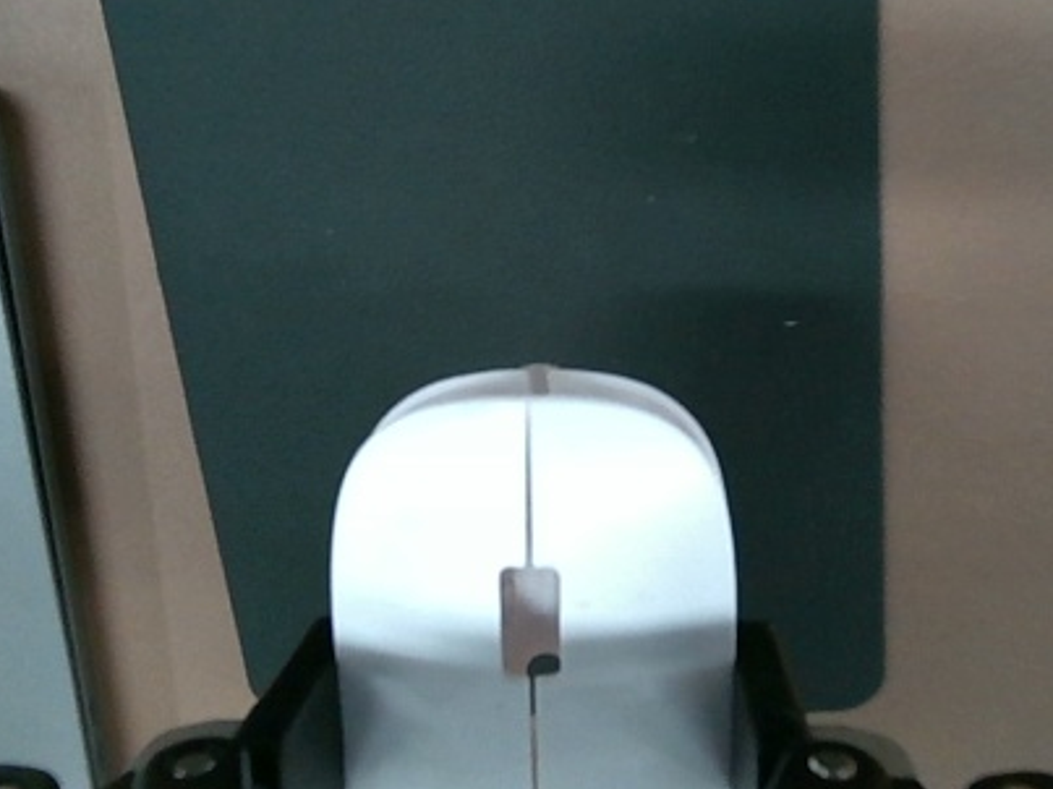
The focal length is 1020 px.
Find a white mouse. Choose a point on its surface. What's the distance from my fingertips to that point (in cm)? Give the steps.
Where the fingertips would meet: at (540, 704), depth ≈ 16.4 cm
White mouse: at (534, 557), depth ≈ 13.3 cm
Forward = object depth - fingertip depth = 13.3 - 16.4 = -3.1 cm
Right of the fingertips ≈ 0.1 cm
Down from the fingertips ≈ -3.1 cm
Distance = √(forward² + right² + down²) = √((-3.1)² + 0.1² + (-3.1)²) = 4.4 cm
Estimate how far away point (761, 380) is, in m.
0.228
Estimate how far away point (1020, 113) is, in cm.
20.9
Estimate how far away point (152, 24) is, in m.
0.216
